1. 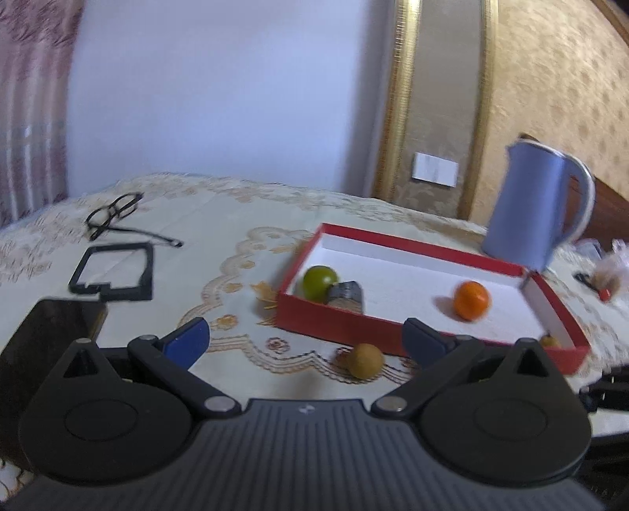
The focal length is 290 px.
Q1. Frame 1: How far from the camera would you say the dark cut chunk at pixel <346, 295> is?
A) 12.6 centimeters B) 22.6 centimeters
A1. B

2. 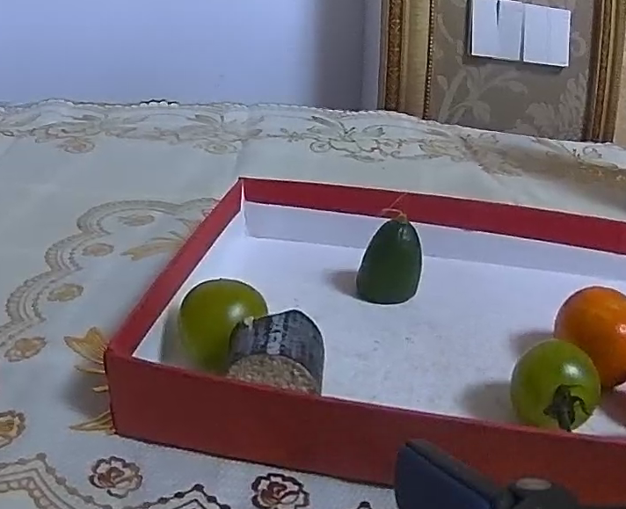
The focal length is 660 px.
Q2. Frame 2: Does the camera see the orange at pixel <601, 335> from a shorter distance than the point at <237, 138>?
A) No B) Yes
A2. B

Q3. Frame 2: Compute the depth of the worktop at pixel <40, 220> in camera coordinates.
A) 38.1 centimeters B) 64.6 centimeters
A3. A

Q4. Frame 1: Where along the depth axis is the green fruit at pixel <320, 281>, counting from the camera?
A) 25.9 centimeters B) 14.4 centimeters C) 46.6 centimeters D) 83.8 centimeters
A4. A

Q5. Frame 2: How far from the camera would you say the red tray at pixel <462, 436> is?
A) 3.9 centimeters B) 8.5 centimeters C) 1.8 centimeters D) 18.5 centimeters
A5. D

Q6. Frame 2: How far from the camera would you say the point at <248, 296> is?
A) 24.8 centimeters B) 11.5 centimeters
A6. A

